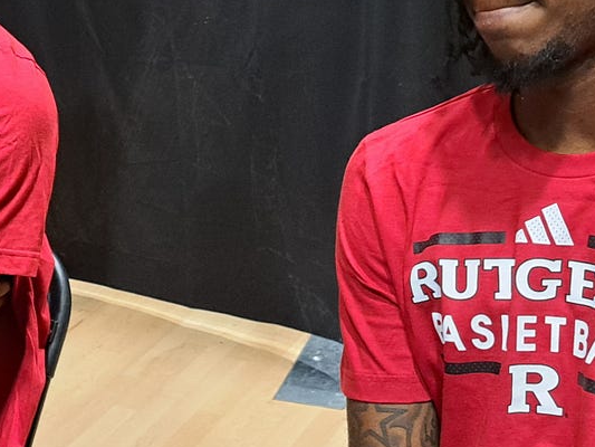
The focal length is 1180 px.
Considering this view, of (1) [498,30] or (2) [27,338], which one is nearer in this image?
(1) [498,30]

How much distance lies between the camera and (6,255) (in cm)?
148

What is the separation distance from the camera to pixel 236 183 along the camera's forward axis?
3029 mm

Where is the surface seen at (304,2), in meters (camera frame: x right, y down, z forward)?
(0.02, -0.52, 2.78)

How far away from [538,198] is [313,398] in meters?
1.77

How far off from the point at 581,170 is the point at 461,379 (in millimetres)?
232

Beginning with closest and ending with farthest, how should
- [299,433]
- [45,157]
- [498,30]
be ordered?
[498,30] < [45,157] < [299,433]

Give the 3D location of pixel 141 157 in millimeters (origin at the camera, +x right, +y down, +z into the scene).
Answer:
(-416, -178, 3149)

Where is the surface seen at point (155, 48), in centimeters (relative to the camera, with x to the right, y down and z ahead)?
(-36, -45, 303)

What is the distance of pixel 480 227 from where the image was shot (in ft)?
3.75

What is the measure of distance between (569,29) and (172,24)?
6.63 ft

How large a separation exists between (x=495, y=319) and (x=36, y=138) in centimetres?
70

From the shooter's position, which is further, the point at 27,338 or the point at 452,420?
the point at 27,338

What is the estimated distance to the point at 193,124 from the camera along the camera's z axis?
3.04 meters

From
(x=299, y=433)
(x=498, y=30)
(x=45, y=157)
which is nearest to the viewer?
(x=498, y=30)

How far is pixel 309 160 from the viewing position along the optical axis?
290cm

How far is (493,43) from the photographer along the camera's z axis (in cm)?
108

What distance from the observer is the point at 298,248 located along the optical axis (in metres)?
2.97

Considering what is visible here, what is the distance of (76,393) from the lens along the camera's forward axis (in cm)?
289

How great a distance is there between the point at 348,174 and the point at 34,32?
213 cm

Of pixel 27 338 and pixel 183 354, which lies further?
pixel 183 354

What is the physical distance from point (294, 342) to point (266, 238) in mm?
276

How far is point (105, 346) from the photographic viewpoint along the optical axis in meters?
3.09
